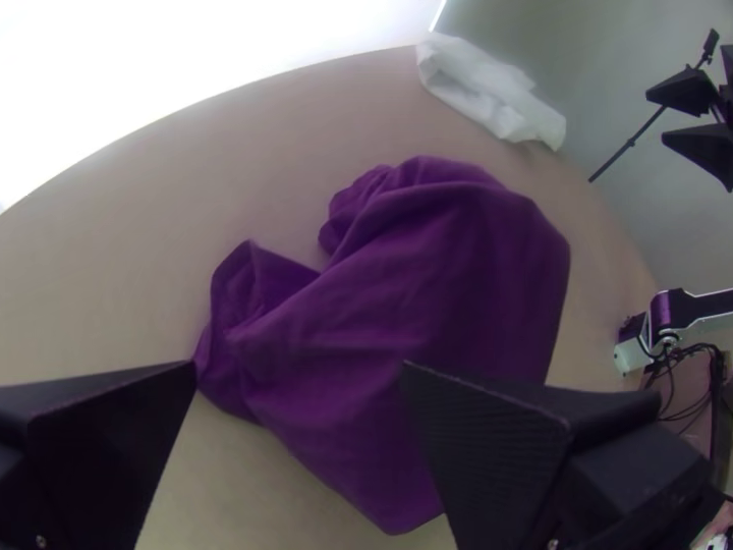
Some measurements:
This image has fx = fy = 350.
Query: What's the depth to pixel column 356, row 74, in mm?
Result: 506 millimeters.
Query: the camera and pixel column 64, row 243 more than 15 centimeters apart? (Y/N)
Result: Y.
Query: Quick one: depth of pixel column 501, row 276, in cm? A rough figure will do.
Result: 19 centimeters.
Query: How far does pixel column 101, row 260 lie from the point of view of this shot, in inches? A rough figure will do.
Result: 11 inches.
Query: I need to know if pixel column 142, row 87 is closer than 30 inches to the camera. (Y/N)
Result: Y.
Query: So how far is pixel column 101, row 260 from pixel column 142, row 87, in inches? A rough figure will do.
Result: 17 inches.
